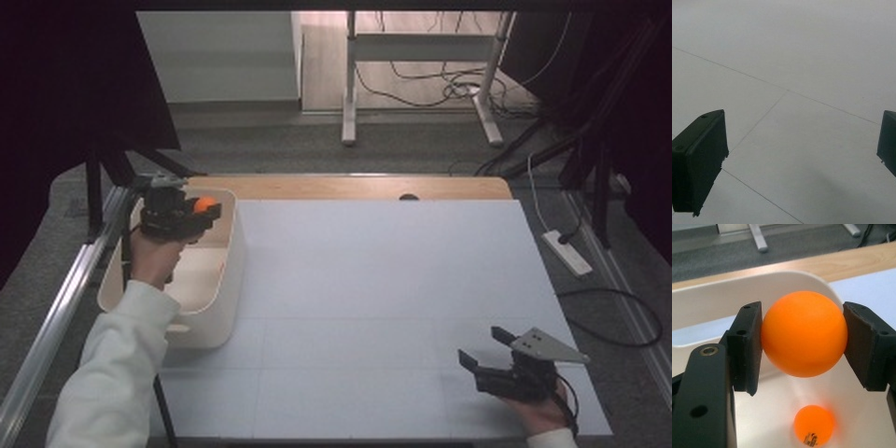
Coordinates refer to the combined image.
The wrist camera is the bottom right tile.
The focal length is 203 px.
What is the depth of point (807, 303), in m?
0.102
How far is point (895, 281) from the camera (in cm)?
37.0
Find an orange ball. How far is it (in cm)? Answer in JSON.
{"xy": [804, 333], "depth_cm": 9.6}
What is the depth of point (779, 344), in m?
0.100
